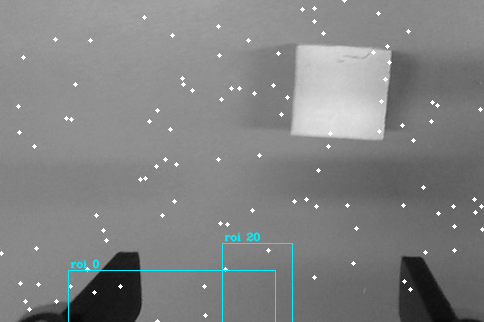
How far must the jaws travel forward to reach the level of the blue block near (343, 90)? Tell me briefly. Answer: Roughly 12.8cm ahead of the tips.
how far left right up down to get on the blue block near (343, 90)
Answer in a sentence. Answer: I'd say 3.9cm to the right and 6.7cm up.
